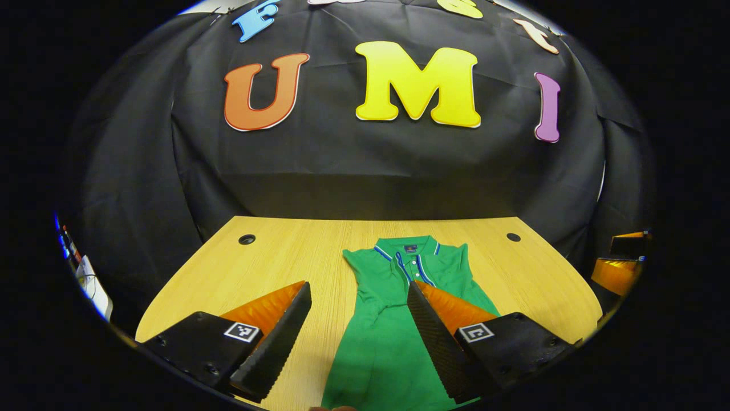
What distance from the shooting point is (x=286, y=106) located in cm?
37.9

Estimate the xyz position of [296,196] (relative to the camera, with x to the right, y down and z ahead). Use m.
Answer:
(-0.193, -0.039, 0.495)

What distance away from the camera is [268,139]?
0.420 m

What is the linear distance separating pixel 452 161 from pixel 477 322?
1.558 ft

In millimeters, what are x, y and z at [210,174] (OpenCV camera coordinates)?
(-527, -129, 455)

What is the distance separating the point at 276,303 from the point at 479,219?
647 mm

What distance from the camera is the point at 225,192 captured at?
488 millimetres

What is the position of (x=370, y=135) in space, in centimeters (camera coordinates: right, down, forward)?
(1.7, -20.6, 42.4)

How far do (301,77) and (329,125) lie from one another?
186 mm

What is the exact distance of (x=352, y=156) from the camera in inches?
17.52

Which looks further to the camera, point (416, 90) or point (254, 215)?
point (254, 215)

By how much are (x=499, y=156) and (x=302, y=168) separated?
1.930 ft

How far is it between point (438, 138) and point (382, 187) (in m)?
0.217

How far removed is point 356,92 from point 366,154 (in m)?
0.191

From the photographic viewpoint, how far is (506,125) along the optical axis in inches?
14.74

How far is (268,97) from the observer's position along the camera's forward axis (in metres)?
0.361

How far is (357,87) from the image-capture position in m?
0.363

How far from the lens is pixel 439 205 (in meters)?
0.515

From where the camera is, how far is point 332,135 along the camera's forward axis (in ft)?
1.384
